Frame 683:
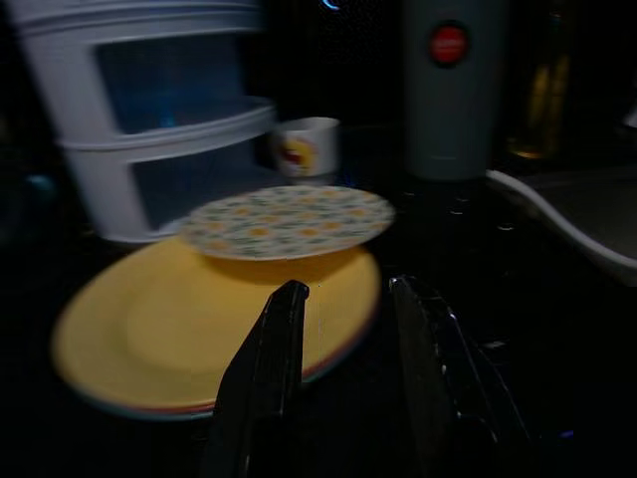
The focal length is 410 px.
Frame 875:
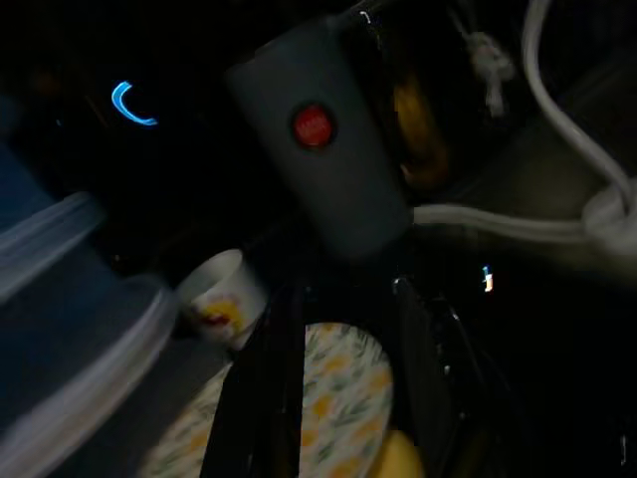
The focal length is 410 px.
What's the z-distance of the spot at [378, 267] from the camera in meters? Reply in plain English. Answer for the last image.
0.437 m or so.
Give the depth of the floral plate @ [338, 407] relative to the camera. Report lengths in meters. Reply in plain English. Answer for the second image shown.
Roughly 0.267 m from the viewpoint.
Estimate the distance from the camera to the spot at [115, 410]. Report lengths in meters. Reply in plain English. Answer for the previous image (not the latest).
The camera is 0.206 m from the spot at [115, 410].
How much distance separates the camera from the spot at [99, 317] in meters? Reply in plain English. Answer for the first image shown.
Estimated at 0.277 m.
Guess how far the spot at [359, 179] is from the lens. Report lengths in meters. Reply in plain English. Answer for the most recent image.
It's 0.420 m away.
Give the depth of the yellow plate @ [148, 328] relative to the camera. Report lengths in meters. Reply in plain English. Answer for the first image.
0.274 m.
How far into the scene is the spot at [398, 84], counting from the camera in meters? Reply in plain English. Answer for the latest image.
That's 0.490 m.
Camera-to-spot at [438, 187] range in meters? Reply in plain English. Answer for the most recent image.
It's 0.541 m away.
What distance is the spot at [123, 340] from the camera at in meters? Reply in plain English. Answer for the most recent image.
Maybe 0.298 m.
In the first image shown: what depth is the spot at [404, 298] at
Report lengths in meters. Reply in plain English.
The spot at [404, 298] sits about 0.101 m away.
